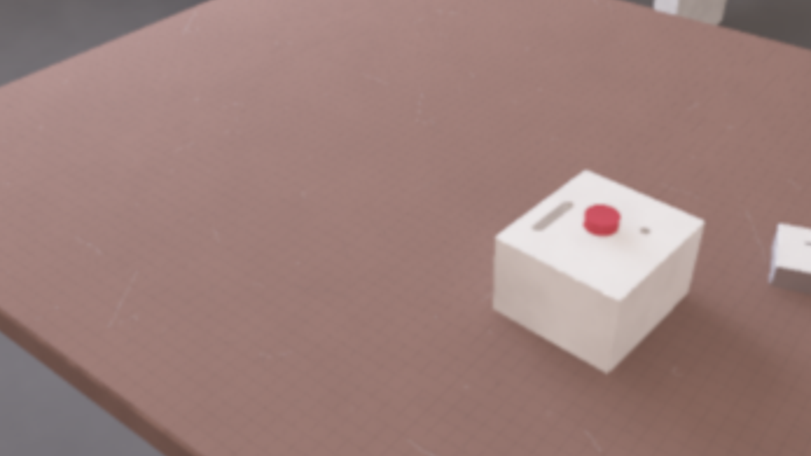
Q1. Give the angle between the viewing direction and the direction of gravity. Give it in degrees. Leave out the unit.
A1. 53

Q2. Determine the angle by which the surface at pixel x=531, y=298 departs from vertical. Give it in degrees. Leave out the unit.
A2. 0

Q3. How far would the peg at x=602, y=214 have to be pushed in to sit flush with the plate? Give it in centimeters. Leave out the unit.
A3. 0.8

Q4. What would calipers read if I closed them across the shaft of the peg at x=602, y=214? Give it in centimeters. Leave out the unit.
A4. 2.1

